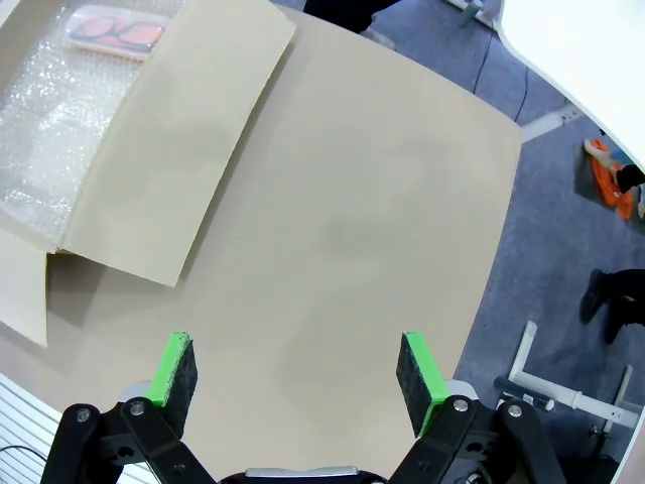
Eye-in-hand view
| true distance the spot at (x=146, y=352) to the spot at (x=301, y=98) | 34.5 cm |
| camera-to-spot at (x=95, y=179) distance | 27.4 cm |
| Distance (the spot at (x=61, y=160), the spot at (x=575, y=180)) | 200.9 cm |
| Distance (the spot at (x=190, y=412), the spot at (x=95, y=179)) | 27.1 cm |
| camera depth of the spot at (x=61, y=160) | 34.6 cm |
| the spot at (x=608, y=116) or the spot at (x=575, y=180) farther away | the spot at (x=575, y=180) |
| the spot at (x=301, y=98) distance to camera | 40.9 cm |
| the spot at (x=190, y=412) distance to camera | 36.9 cm |
